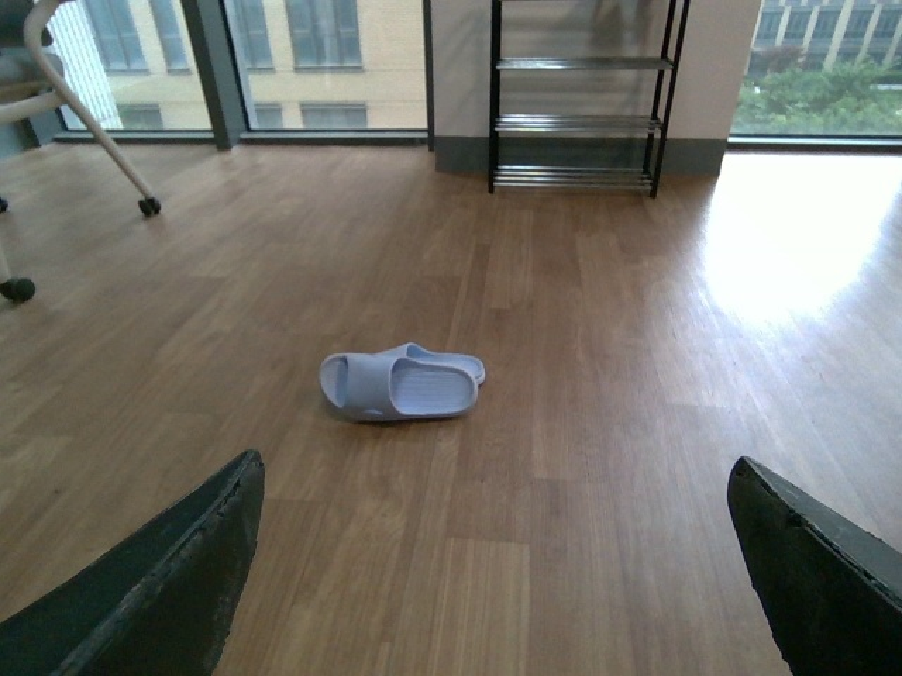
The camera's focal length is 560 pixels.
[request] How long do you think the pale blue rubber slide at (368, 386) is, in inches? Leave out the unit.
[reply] 9.1
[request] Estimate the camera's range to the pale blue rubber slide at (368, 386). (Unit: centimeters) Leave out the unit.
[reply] 80.0
